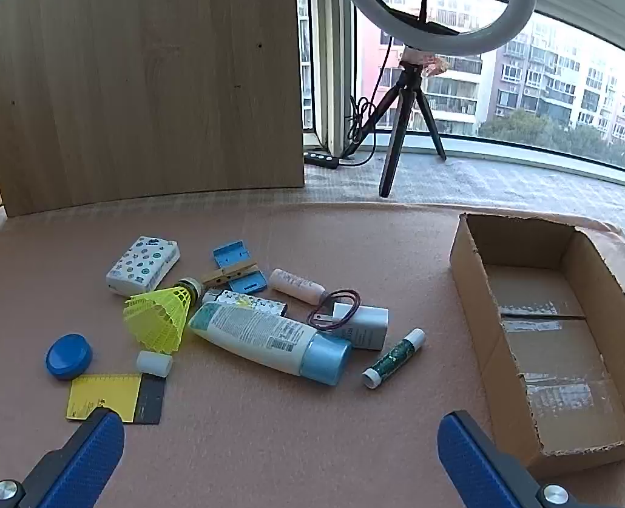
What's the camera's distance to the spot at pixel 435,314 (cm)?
34.8
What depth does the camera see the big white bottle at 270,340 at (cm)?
29.2
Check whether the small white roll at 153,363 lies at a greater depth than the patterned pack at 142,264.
No.
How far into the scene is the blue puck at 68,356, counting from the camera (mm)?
288
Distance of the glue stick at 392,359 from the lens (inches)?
11.5
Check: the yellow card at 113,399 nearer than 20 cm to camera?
No.
